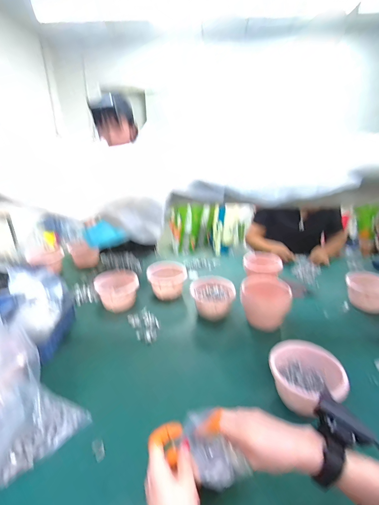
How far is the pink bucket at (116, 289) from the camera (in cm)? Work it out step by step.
Edge pixels: (93, 286), (139, 286)
Actual size ≈ 16.6 cm
Size in the image = 139 − 93 = 46 px
Focal length ≈ 260 px
Distance from the camera = focal length × actual size / size in the image = 260 × 16.6 / 46 = 93.8 cm
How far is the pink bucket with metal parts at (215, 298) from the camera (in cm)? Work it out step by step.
Edge pixels: (190, 293), (236, 293)
Actual size ≈ 16.4 cm
Size in the image = 236 − 190 = 46 px
Distance from the camera = focal length × actual size / size in the image = 260 × 16.4 / 46 = 92.7 cm
